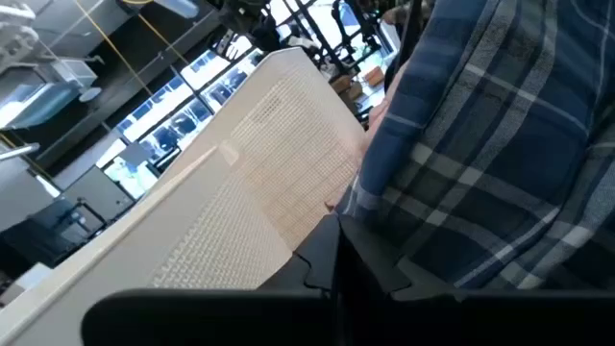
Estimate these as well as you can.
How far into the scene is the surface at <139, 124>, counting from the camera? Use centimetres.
420.9 centimetres.
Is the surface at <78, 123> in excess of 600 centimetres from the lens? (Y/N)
N.
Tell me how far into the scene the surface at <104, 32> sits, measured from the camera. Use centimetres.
401.9 centimetres.
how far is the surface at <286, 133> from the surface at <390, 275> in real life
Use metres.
0.282 metres.
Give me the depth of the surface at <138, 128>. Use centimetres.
422.1 centimetres.
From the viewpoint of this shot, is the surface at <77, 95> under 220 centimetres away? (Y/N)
N.
